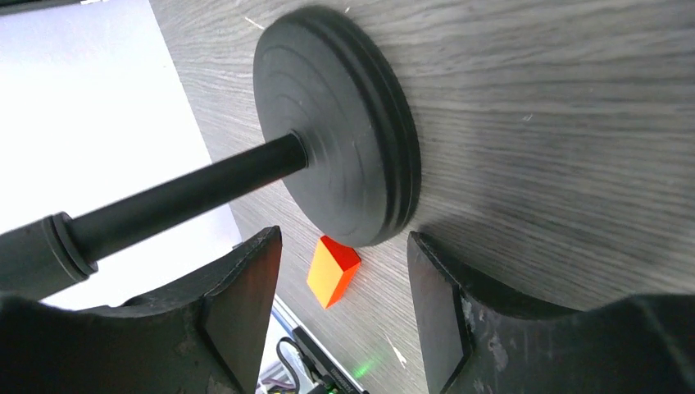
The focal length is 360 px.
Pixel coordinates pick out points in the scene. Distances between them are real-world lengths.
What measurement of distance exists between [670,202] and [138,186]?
50.2 cm

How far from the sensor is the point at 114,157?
0.42 m

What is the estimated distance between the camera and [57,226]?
0.11m

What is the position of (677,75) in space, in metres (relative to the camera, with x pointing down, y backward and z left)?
(-0.022, -0.062, -0.058)

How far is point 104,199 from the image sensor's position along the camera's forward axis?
430 mm

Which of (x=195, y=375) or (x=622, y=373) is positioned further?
(x=195, y=375)

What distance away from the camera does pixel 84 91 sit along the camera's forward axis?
0.39m

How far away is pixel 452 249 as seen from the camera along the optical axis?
0.13 m

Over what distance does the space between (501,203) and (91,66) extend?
455 millimetres

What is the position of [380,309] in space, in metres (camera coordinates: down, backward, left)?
(0.065, -0.209, -0.018)

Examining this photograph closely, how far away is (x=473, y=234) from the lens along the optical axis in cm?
12.0

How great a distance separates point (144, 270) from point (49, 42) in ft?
0.95

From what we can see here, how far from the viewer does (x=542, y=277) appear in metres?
0.10

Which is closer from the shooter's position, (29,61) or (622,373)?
(622,373)

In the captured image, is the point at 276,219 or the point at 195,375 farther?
the point at 276,219

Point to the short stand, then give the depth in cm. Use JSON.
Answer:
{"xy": [328, 107], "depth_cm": 13.1}

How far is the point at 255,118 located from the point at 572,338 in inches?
9.13

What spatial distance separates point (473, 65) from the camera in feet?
0.31
